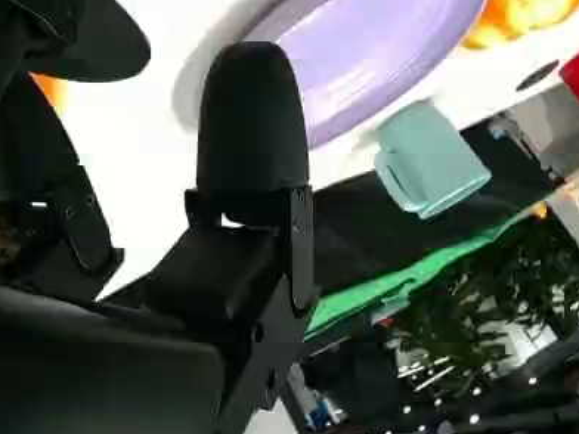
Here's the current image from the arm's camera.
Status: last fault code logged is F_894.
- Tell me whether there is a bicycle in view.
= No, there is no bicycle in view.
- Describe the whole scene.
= Black robot gripper fingers reach over a white surface holding a light purple dish and a pale teal mug. Past the surface's edge are a dark area with a bright green strip, some leafy plants and a dim background with small lights. The view is tilted, and there are bright orange patches near the top.
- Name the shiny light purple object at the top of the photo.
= A plate or shallow dish.
- What is the distance between the camera and the plate at (381,24) (centimetres)?
= 36
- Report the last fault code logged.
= The last fault code logged is F_894.
